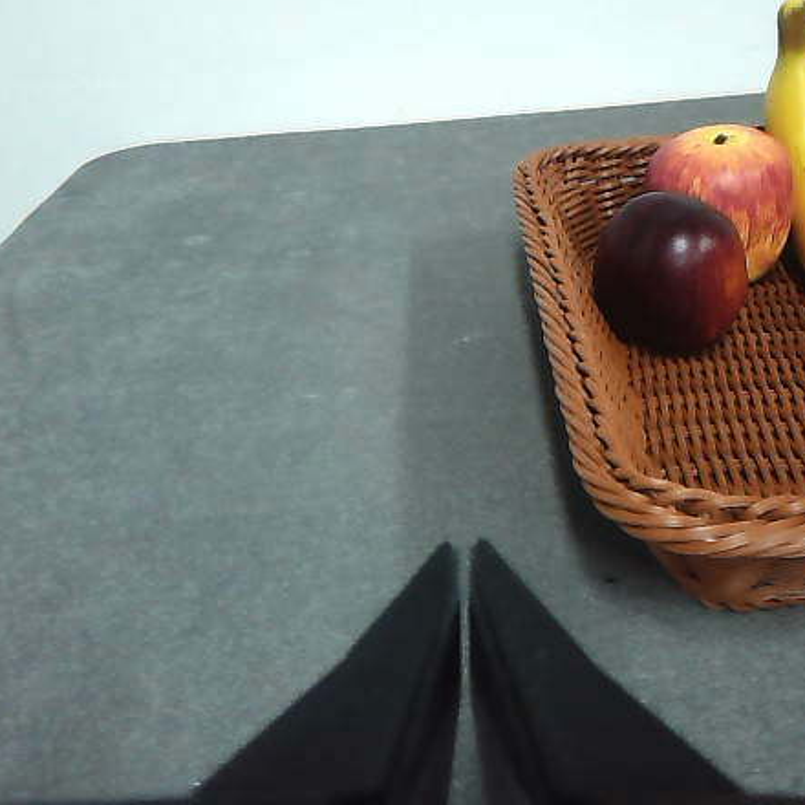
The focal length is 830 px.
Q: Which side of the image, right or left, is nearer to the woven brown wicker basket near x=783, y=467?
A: right
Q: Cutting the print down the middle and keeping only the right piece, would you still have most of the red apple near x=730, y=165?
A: yes
